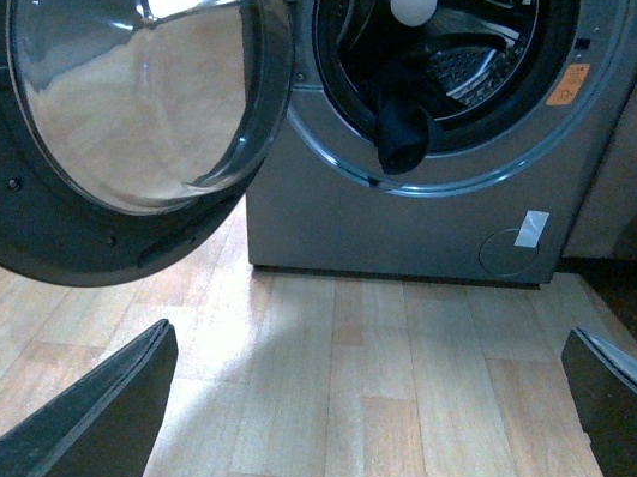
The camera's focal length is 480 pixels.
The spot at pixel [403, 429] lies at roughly 27.9in from the camera.
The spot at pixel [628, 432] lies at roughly 3.2in from the camera.
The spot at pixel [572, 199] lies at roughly 35.2in from the camera.
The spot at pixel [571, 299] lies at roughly 39.6in from the camera.
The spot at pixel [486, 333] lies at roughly 35.2in from the camera.
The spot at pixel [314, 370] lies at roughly 31.3in from the camera.
